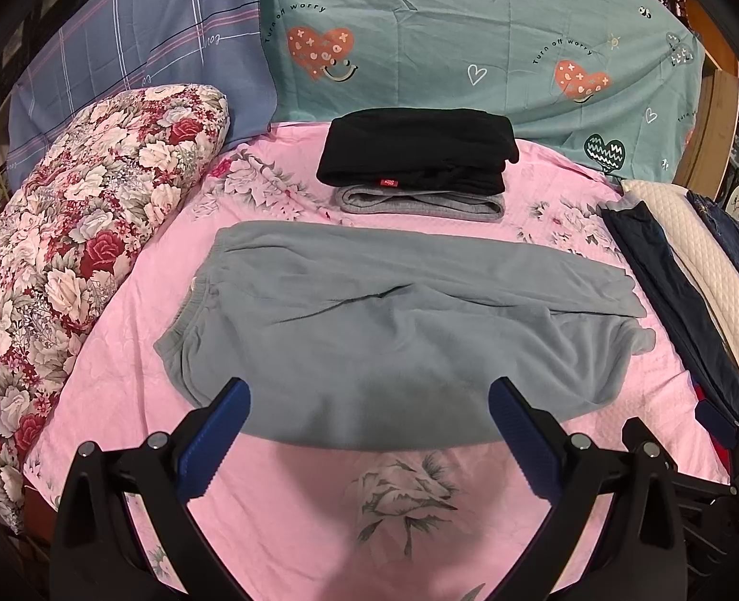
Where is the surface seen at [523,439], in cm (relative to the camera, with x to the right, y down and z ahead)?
(5.0, 4.5, 7.8)

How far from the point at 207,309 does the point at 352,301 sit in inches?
6.36

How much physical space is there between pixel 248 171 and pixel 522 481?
594mm

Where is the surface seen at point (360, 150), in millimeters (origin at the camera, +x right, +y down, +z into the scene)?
(-11, -192, 342)

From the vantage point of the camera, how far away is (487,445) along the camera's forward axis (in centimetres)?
20.4

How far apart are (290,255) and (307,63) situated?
483 mm

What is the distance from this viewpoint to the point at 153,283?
0.318 m

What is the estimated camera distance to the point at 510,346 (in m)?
0.269

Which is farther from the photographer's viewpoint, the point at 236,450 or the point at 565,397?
the point at 565,397

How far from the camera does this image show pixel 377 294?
0.977 ft

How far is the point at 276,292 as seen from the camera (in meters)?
0.304

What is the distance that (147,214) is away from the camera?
34.0 centimetres

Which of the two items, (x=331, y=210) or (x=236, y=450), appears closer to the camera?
(x=236, y=450)

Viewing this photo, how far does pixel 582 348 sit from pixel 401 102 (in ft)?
1.911

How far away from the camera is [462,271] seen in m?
0.337

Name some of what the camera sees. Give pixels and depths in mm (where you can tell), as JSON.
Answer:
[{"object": "grey pants", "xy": [397, 327], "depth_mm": 276}, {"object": "floral pillow", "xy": [81, 222]}]

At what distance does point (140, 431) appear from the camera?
191 mm

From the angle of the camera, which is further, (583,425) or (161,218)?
(161,218)
